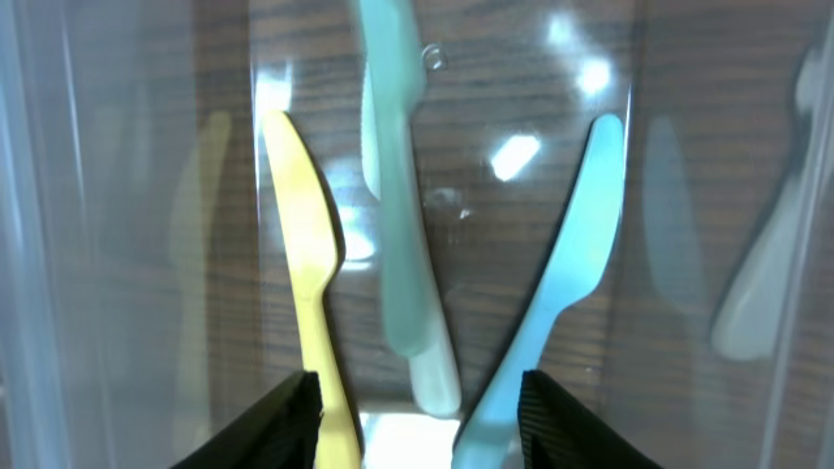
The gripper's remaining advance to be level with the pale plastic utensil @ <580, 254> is 8 centimeters.
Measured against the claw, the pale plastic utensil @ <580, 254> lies right.
